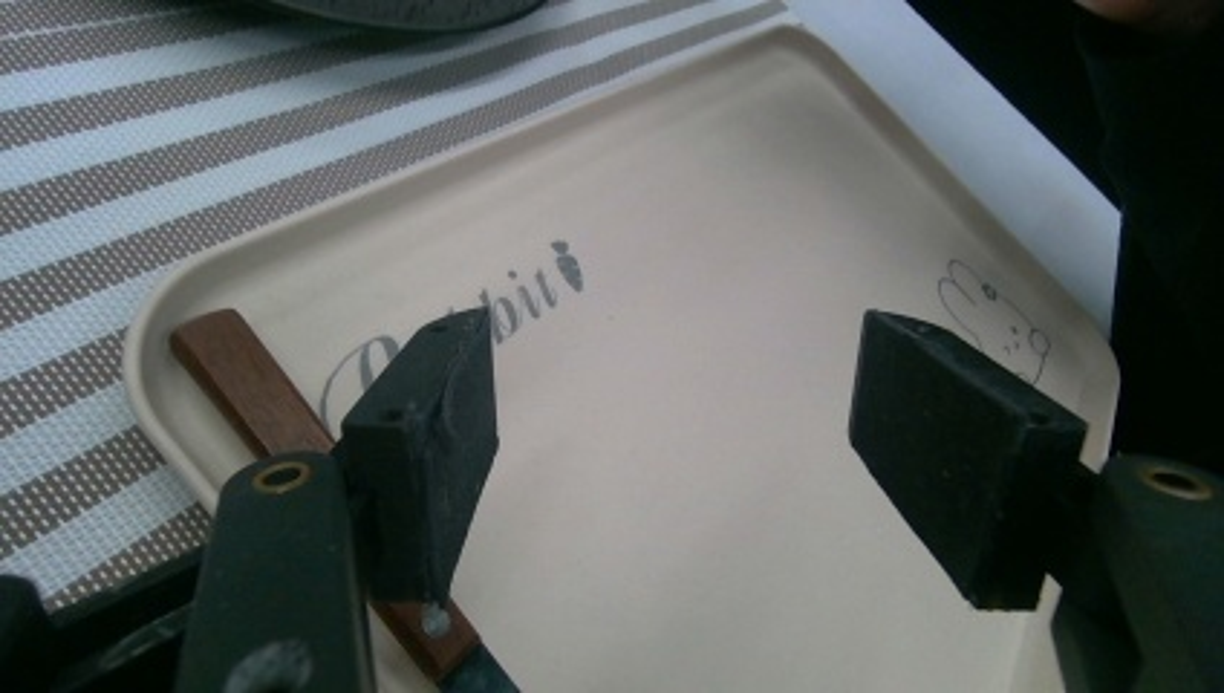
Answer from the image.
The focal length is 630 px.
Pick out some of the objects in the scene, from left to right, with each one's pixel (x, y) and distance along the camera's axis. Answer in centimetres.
1. striped placemat: [140, 140], 17.2 cm
2. brown wooden handle knife: [220, 350], 14.4 cm
3. beige tray: [679, 269], 23.8 cm

